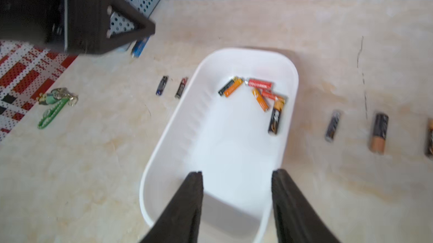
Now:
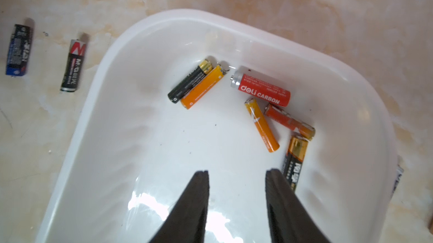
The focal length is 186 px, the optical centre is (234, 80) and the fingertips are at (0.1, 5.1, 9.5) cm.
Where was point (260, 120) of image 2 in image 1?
[258, 97]
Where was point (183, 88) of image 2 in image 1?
[225, 89]
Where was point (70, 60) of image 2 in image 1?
[180, 85]
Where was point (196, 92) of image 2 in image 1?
[230, 90]
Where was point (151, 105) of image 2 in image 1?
[210, 97]
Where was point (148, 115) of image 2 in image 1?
[209, 101]
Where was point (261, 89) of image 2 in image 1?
[258, 83]
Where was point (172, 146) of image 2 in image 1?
[218, 115]
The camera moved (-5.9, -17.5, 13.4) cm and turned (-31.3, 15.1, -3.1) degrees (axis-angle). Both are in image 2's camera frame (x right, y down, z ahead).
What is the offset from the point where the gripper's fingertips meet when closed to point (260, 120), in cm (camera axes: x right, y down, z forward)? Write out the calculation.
Same point in image 1: (258, 97)
Lens distortion: small
Without the rotation = (258, 97) rotated by (31.3, -15.1, 3.1) degrees = (209, -12)
Shift in y = -12 - 120 = -132 px
Pixels from centre = -12 - 80 = -92 px
Depth = (focal length * move down - pixels from centre * move ahead) / shift = (186 * (-17.5) - (-92) * 13.4) / (-132) = (-3255 - (-1232.8)) / (-132) = -2022.2 / (-132) = 15.3 cm
Right of the camera: about 2.1 cm
Down from the camera: about 3.1 cm
Offset = (right, down, depth) - fingertips = (2.1, 3.1, 15.3) - (0.1, 5.1, 9.5) = (2.0, -2.0, 5.8) cm
Between the fingers? no
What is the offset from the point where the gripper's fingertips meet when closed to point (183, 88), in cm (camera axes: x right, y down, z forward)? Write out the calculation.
Same point in image 1: (225, 89)
Lens distortion: small
Without the rotation = (225, 89) rotated by (31.3, -15.1, 3.1) degrees = (170, -27)
Shift in y = -27 - 88 = -115 px
Pixels from centre = -27 - 80 = -107 px
Depth = (focal length * move down - pixels from centre * move ahead) / shift = (186 * (-17.5) - (-107) * 13.4) / (-115) = (-3255 - (-1433.8)) / (-115) = -1821.2 / (-115) = 15.8 cm
Right of the camera = (x - centre x) * depth / focal length = (183 - 234) * 15.8 / 186 = -4.3 cm
Down from the camera = (y - centre y) * depth / focal length = (88 - 80) * 15.8 / 186 = 0.7 cm
Offset = (right, down, depth) - fingertips = (-4.3, 0.7, 15.8) - (0.1, 5.1, 9.5) = (-4.4, -4.4, 6.3) cm
Between the fingers? no
